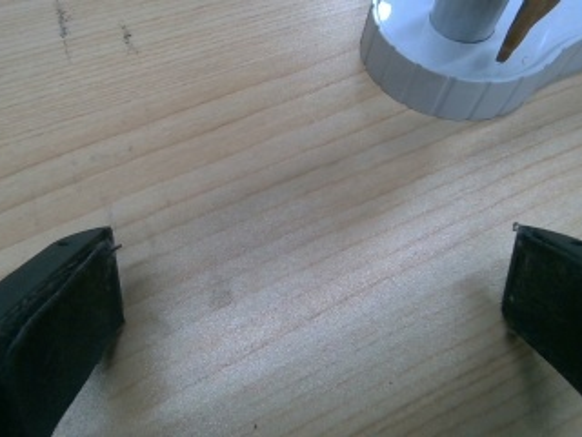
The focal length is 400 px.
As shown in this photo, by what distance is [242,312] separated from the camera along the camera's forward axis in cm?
9.3

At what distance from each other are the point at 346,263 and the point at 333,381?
0.028 m

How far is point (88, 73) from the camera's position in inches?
4.92

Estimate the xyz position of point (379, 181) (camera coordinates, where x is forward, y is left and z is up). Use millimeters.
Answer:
(111, -24, 10)

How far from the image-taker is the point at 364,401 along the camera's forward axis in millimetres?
86

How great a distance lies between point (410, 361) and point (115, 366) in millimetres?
66

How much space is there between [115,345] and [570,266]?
0.306 ft

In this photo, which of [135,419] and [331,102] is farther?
[331,102]

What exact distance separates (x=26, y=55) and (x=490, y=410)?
0.168 meters

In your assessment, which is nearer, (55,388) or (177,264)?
(55,388)

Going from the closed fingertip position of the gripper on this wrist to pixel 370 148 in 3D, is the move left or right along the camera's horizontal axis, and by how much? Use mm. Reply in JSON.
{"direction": "right", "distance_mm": 19}

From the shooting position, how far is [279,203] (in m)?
0.107

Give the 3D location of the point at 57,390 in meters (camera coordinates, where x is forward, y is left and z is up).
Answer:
(0.060, 0.037, -0.027)

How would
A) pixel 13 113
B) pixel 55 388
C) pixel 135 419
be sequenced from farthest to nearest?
pixel 13 113
pixel 135 419
pixel 55 388

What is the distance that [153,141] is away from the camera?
0.374ft

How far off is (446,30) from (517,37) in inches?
1.20

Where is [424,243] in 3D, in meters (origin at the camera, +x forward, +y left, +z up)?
(0.103, -0.034, -0.006)

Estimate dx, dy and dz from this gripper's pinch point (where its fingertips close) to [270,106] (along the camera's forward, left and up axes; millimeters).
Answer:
(8, 10, 42)

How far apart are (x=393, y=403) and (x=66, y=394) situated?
2.54 inches

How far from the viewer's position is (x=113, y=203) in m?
0.104

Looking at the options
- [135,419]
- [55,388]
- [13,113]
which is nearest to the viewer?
[55,388]

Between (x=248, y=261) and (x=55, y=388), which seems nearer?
(x=55, y=388)

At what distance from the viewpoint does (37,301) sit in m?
0.056

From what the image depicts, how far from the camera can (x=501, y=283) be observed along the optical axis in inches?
3.91

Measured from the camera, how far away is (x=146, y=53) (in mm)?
130

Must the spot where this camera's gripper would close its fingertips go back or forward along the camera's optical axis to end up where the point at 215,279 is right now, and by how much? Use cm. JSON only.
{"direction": "back", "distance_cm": 1.7}

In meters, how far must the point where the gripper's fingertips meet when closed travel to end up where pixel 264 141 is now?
0.032
